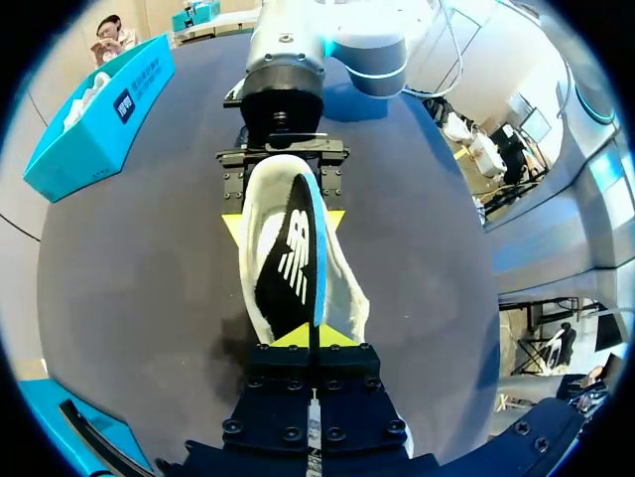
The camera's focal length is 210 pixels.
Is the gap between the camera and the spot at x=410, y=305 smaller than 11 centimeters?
no
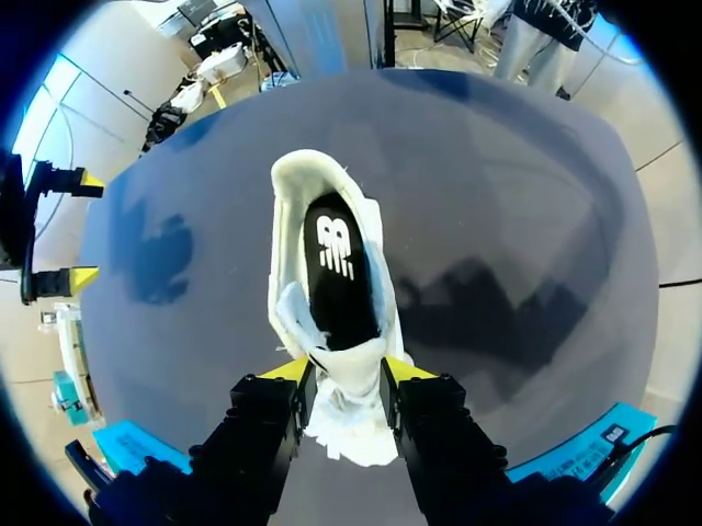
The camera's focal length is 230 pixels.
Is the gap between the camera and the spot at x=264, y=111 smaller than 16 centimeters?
no
